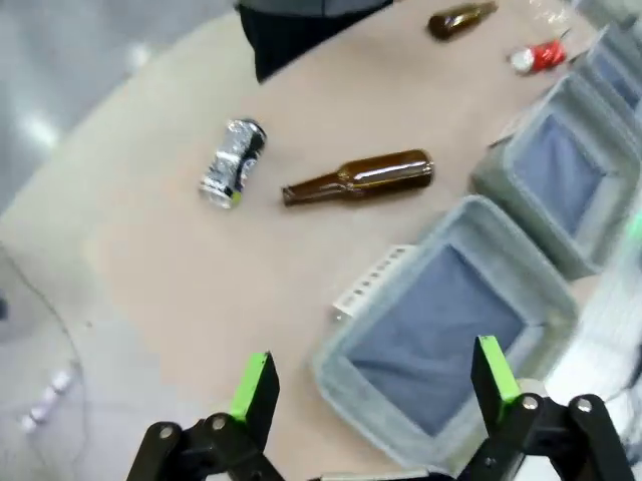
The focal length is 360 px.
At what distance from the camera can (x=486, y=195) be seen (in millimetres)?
472

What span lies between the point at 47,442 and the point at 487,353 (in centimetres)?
160.3

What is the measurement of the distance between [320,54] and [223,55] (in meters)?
1.20

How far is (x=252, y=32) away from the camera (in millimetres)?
574

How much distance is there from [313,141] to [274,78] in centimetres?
13.0

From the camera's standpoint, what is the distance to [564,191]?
501 millimetres

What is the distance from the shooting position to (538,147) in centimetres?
51.2

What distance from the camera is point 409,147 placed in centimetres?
49.2

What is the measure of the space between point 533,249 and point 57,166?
174.5 cm

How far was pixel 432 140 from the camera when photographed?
498 millimetres

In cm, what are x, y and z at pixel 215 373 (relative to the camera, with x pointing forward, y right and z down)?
(41.5, -13.9, 14.0)

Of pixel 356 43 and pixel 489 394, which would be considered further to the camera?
pixel 356 43

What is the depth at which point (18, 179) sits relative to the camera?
1290mm

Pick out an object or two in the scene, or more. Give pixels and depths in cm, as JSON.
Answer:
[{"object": "dark can", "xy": [232, 163], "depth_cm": 42.3}, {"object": "red can", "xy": [541, 56], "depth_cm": 51.4}]

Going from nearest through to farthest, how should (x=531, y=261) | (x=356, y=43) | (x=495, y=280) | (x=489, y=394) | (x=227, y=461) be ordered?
1. (x=227, y=461)
2. (x=489, y=394)
3. (x=531, y=261)
4. (x=495, y=280)
5. (x=356, y=43)

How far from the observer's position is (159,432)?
0.09 meters

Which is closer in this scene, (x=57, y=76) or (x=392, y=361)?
(x=392, y=361)

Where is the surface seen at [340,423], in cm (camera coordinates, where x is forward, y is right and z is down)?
(41.5, 1.5, 20.2)
